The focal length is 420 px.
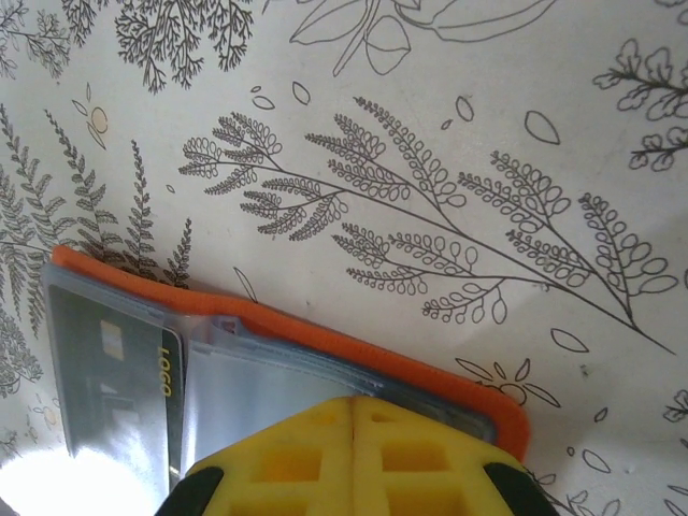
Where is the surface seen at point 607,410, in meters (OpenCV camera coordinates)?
(0.046, 0.027, 0.073)

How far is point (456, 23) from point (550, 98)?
20mm

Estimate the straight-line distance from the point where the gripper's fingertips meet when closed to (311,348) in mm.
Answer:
18

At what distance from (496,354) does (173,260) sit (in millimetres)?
90

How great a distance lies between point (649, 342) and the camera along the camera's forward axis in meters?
0.068

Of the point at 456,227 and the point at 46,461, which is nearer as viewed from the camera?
the point at 456,227

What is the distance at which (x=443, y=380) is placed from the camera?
0.087m

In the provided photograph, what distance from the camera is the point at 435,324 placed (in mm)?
85

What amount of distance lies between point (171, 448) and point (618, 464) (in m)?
0.119

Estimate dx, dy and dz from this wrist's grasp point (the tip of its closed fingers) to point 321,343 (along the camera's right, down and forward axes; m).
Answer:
(-0.007, -0.015, 0.006)

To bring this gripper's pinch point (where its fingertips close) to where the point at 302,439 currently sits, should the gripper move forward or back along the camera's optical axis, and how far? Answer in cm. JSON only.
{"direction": "back", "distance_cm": 2.2}

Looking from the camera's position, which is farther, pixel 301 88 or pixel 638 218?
pixel 301 88

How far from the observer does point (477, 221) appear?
77 mm

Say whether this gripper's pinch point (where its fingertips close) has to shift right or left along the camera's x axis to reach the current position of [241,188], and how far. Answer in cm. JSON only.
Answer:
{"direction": "left", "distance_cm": 2.7}

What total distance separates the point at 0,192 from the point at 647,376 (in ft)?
0.695

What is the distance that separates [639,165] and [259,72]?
7.5 centimetres

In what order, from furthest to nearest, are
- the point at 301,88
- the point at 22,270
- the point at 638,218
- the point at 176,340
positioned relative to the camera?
the point at 22,270 > the point at 176,340 > the point at 301,88 > the point at 638,218

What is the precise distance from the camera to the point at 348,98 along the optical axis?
0.083 m

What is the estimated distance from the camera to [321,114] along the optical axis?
0.285 feet

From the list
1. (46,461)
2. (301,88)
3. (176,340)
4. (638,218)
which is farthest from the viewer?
(46,461)

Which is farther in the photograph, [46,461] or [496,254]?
[46,461]

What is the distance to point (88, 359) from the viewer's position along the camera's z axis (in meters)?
0.138

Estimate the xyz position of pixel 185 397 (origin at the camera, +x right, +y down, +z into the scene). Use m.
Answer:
(-0.046, 0.039, 0.118)

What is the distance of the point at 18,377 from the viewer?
0.196 m

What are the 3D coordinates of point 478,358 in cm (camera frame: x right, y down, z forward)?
(2.6, 2.0, 8.3)

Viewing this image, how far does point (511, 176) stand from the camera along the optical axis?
0.072 meters

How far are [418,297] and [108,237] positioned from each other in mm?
104
